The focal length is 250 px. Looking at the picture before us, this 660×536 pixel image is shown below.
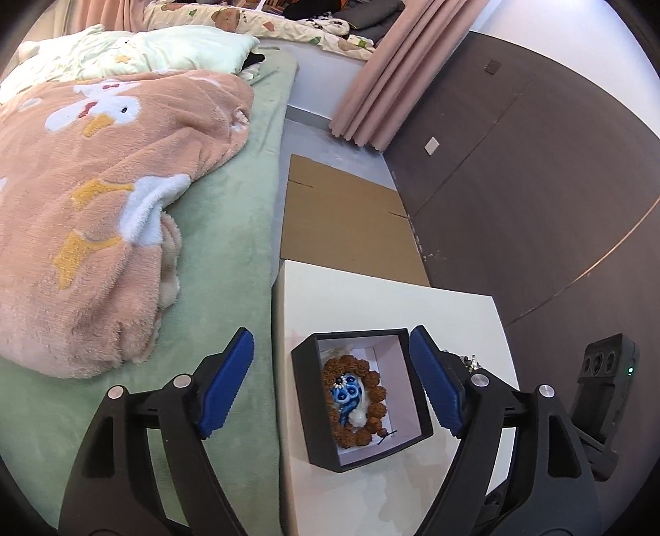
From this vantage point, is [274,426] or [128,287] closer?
[128,287]

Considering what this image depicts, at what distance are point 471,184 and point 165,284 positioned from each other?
45.90 inches

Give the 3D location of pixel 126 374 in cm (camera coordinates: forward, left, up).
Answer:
(15.6, 18.1, -9.8)

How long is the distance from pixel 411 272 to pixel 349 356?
37.80 inches

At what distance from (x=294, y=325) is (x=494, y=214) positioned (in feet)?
3.105

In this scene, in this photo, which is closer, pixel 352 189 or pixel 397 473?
pixel 397 473

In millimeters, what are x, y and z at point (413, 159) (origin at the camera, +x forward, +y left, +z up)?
(1396, -505, 641)

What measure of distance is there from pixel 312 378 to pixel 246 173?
0.318 metres

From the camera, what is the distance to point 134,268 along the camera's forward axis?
16.8 cm

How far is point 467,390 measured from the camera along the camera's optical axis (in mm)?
68

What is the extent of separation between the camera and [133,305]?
159 millimetres

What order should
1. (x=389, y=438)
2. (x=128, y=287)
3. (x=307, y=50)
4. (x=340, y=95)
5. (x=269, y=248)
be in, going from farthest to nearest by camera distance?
(x=340, y=95)
(x=307, y=50)
(x=269, y=248)
(x=389, y=438)
(x=128, y=287)

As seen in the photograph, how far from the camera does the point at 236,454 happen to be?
165 mm

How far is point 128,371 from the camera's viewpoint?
0.518ft

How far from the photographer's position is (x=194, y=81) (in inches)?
11.70

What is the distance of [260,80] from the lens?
0.632 metres

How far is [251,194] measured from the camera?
349mm

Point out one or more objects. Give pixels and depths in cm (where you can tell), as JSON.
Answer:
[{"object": "blue-and-white ornament", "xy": [347, 396], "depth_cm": 21.5}, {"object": "pink blanket", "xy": [103, 215]}, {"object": "green bed", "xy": [231, 231], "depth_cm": 29.4}, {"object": "black box", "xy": [417, 417], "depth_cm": 20.6}]
